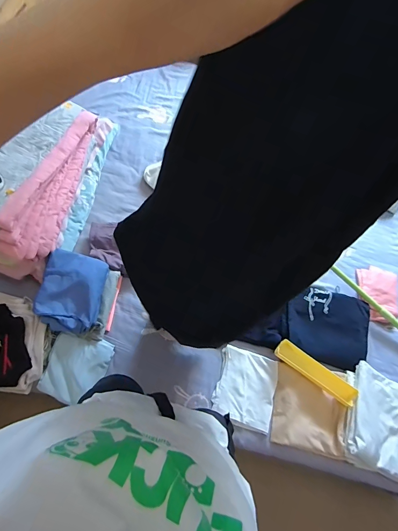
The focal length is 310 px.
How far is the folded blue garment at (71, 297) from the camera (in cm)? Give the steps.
Edge pixels: (81, 254), (57, 332)
Real size: about 25.5 cm
Apparent size = sqrt((81 - 57)^2 + (332 - 254)^2) = 82 px
Depth = focal length * real size / apparent size = 310 * 25.5 / 82 = 96.4 cm
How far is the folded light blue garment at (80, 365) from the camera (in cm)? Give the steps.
Edge pixels: (90, 339), (65, 404)
Real size: about 21.4 cm
Apparent size = sqrt((90 - 65)^2 + (404 - 339)^2) = 70 px
Depth = focal length * real size / apparent size = 310 * 21.4 / 70 = 94.8 cm
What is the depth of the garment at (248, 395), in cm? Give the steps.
Edge pixels: (254, 352), (238, 426)
Real size: about 24.0 cm
Apparent size = sqrt((254 - 238)^2 + (426 - 352)^2) = 76 px
Depth = focal length * real size / apparent size = 310 * 24.0 / 76 = 97.9 cm
